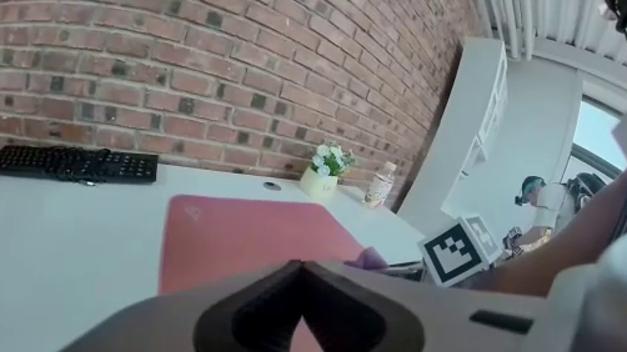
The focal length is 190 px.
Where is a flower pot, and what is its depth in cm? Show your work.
Position in the image: (319, 186)
Endpoints: (301, 180), (333, 190)
Size in pixels = √((333 − 301)² + (190 − 180)²) = 34 px
Actual size ≈ 11.2 cm
Distance = focal length × actual size ÷ size in pixels = 190 × 11.2 ÷ 34 = 62.6 cm
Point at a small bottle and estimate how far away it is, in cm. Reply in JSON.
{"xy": [382, 182], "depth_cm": 63.3}
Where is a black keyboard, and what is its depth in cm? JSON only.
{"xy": [141, 166], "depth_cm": 35.3}
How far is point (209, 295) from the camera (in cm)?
6.6
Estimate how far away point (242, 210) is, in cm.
39.9
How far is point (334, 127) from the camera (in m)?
0.721
